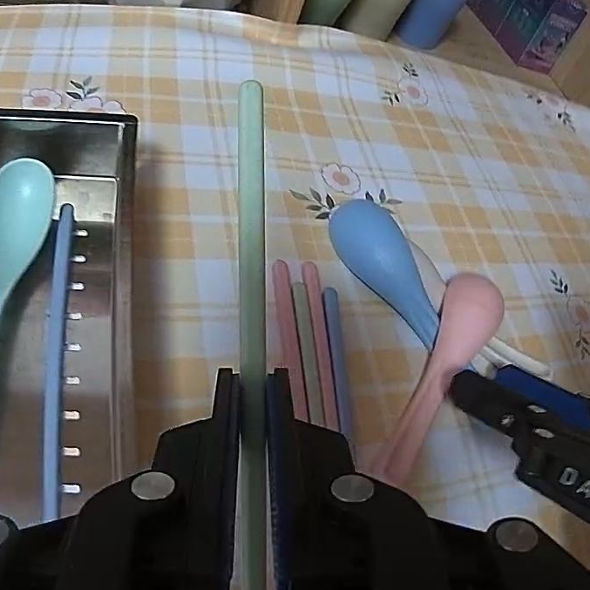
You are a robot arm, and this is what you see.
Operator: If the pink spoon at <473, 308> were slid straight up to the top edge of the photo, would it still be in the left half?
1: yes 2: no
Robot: 2
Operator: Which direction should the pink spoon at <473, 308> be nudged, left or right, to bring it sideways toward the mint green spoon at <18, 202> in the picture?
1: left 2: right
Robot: 1
